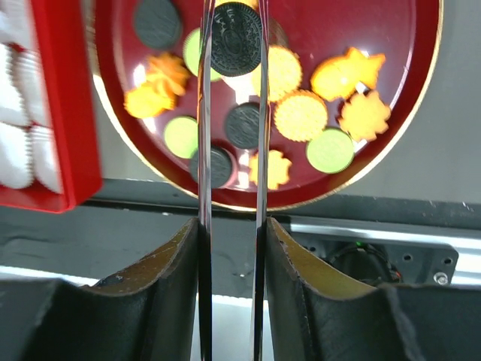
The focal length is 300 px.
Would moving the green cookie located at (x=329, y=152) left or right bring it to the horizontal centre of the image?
Left
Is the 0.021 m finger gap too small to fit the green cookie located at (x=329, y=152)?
Yes
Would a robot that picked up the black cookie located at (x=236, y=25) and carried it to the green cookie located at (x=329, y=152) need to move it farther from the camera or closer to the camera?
Farther
